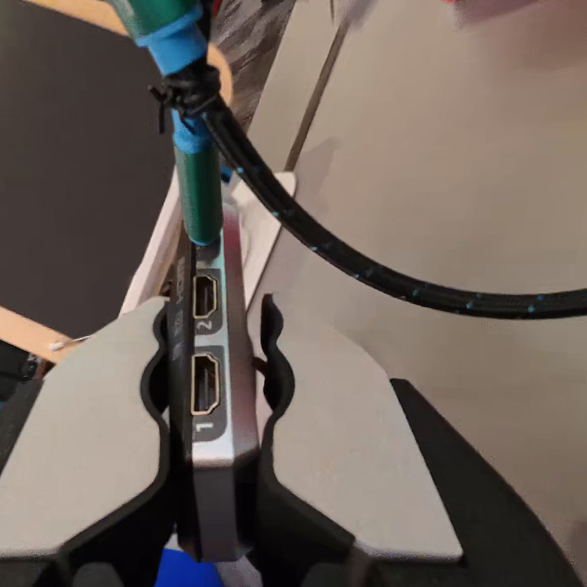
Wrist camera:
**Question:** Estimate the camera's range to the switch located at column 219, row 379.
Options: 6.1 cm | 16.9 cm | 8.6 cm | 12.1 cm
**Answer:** 8.6 cm

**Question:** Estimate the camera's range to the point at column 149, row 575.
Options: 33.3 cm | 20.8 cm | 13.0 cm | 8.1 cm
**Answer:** 13.0 cm

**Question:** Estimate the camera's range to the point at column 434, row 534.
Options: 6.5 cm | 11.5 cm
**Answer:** 6.5 cm

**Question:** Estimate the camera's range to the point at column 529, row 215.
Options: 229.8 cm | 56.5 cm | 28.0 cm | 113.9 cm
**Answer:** 28.0 cm

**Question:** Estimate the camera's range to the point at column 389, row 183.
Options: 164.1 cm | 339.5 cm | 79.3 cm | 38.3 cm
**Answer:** 38.3 cm

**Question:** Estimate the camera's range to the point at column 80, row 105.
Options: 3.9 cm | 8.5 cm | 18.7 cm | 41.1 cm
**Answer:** 41.1 cm

